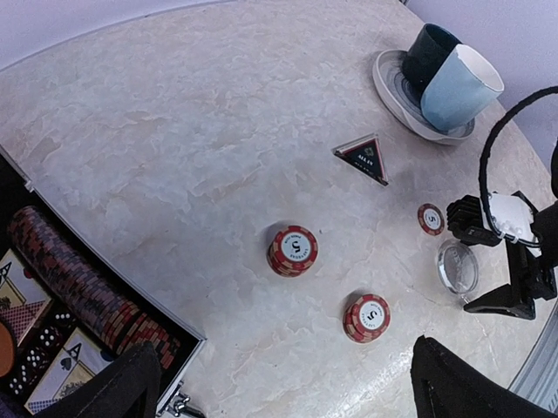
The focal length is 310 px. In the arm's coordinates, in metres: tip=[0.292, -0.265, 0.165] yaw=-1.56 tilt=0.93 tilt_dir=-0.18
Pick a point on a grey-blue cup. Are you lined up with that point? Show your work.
Grey-blue cup: pixel (466, 83)
Spot straight below the gripper: (236, 354)
Error right in the image ≈ 0.241 m
Error up in the image ≈ 0.268 m
Image right, in the arm's axes = (cos(yaw), sin(yaw)) = (cos(-1.56), sin(-1.56)) = (0.011, -1.000)
Image up, in the arm's axes = (-sin(yaw), cos(yaw)) = (1.000, 0.011)
Move = error right × image right + error up × image up = 0.241 × (0.011, -1.000) + 0.268 × (1.000, 0.011) = (0.271, -0.238) m
Target = tip + move = (0.292, -0.265) + (0.271, -0.238) = (0.563, -0.503) m
Distance to move = √(0.271² + (-0.238)²) = 0.361 m
Lined up (within 0.02 m)? 0.361 ≥ 0.02, so no
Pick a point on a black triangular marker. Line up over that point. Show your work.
Black triangular marker: pixel (361, 152)
Spot straight below the gripper: (236, 354)
Error right in the image ≈ 0.130 m
Error up in the image ≈ 0.209 m
Image right, in the arm's axes = (cos(yaw), sin(yaw)) = (cos(-1.56), sin(-1.56)) = (0.011, -1.000)
Image up, in the arm's axes = (-sin(yaw), cos(yaw)) = (1.000, 0.011)
Move = error right × image right + error up × image up = 0.130 × (0.011, -1.000) + 0.209 × (1.000, 0.011) = (0.210, -0.128) m
Target = tip + move = (0.292, -0.265) + (0.210, -0.128) = (0.502, -0.393) m
Distance to move = √(0.210² + (-0.128)²) = 0.246 m
Lined up before the move (within 0.02 m)? 0.246 ≥ 0.02, so no
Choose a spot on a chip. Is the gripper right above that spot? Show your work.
Chip: pixel (431, 218)
Spot straight below the gripper: (236, 354)
Error right in the image ≈ 0.219 m
Error up in the image ≈ 0.139 m
Image right, in the arm's axes = (cos(yaw), sin(yaw)) = (cos(-1.56), sin(-1.56)) = (0.011, -1.000)
Image up, in the arm's axes = (-sin(yaw), cos(yaw)) = (1.000, 0.011)
Move = error right × image right + error up × image up = 0.219 × (0.011, -1.000) + 0.139 × (1.000, 0.011) = (0.141, -0.217) m
Target = tip + move = (0.292, -0.265) + (0.141, -0.217) = (0.433, -0.482) m
Distance to move = √(0.141² + (-0.217)²) = 0.259 m
Lined up (within 0.02 m)? 0.259 ≥ 0.02, so no
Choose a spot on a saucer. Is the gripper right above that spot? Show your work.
Saucer: pixel (399, 97)
Spot straight below the gripper: (236, 354)
Error right in the image ≈ 0.211 m
Error up in the image ≈ 0.320 m
Image right, in the arm's axes = (cos(yaw), sin(yaw)) = (cos(-1.56), sin(-1.56)) = (0.011, -1.000)
Image up, in the arm's axes = (-sin(yaw), cos(yaw)) = (1.000, 0.011)
Move = error right × image right + error up × image up = 0.211 × (0.011, -1.000) + 0.320 × (1.000, 0.011) = (0.322, -0.207) m
Target = tip + move = (0.292, -0.265) + (0.322, -0.207) = (0.614, -0.472) m
Distance to move = √(0.322² + (-0.207)²) = 0.383 m
Lined up (within 0.02 m)? 0.383 ≥ 0.02, so no
